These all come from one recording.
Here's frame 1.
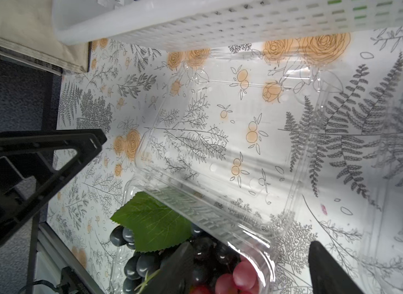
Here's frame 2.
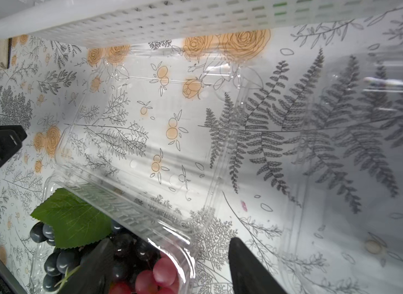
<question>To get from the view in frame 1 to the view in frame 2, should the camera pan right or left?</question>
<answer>right</answer>
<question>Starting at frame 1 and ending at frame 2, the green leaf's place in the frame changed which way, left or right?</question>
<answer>left</answer>
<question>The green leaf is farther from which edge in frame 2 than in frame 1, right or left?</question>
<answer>right</answer>
